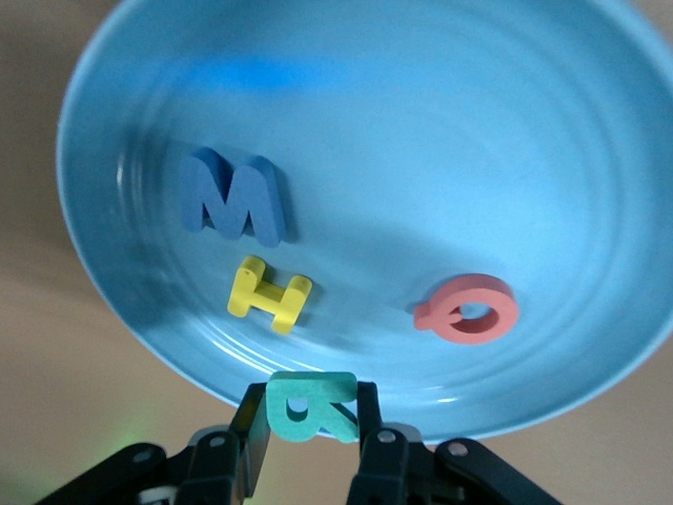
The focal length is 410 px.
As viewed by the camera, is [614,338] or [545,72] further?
[614,338]

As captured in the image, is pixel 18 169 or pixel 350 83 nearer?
pixel 350 83

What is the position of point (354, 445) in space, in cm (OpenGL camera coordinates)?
(1.0, -11.6, -24.6)

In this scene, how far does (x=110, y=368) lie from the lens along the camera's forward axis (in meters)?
0.236

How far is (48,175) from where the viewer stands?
153mm

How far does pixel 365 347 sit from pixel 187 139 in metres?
0.111

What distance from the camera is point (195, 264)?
0.166 m

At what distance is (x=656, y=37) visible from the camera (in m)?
0.075

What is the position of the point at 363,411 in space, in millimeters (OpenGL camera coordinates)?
(8, -51, -132)

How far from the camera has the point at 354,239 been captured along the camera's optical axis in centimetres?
14.6

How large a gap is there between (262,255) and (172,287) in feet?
0.146

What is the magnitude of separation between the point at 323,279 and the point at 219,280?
0.147 ft

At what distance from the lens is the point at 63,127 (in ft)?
0.367

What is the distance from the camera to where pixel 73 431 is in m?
0.302

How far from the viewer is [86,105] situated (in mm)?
110

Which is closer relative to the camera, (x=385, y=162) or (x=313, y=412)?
(x=385, y=162)

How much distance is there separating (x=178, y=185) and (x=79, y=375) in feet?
0.574
